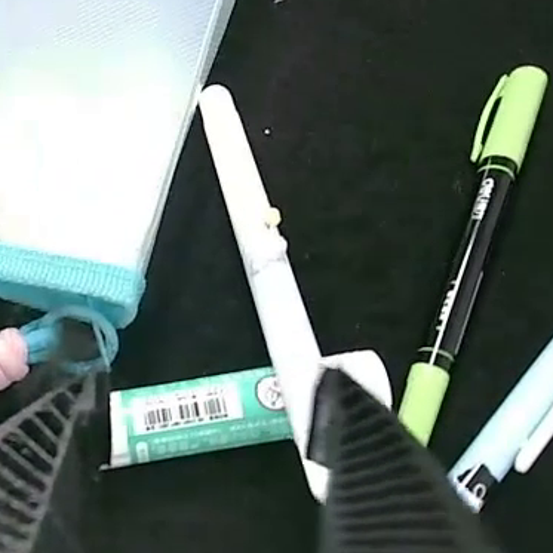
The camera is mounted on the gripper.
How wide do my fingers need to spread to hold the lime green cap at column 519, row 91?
0.016 m
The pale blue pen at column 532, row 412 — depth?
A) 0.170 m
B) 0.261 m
A)
